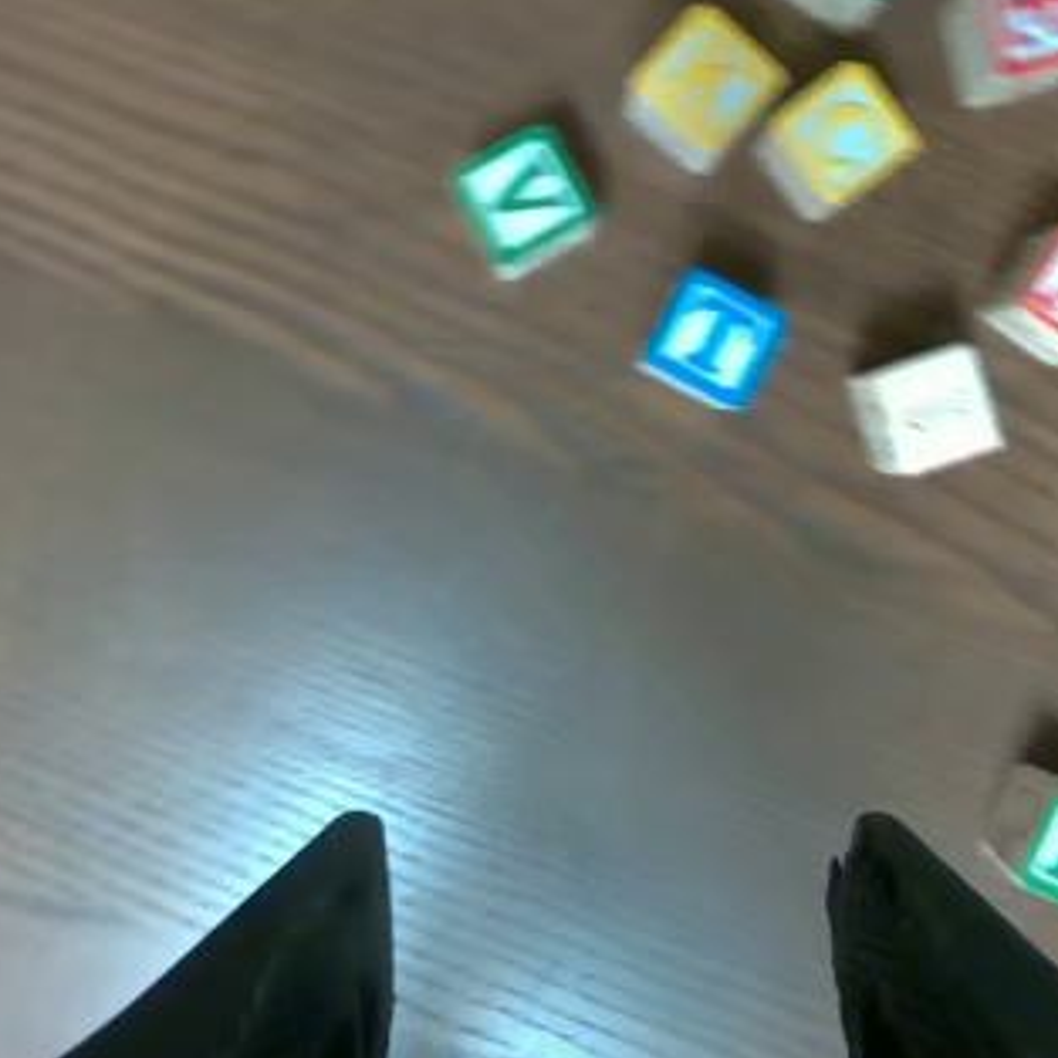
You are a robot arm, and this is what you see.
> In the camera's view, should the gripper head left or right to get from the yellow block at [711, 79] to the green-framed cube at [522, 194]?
left
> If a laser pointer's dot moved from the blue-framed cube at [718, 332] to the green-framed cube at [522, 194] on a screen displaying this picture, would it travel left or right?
left
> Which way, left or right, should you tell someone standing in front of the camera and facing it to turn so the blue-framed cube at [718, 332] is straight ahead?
left
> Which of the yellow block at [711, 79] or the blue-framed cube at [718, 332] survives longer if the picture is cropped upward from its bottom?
the yellow block
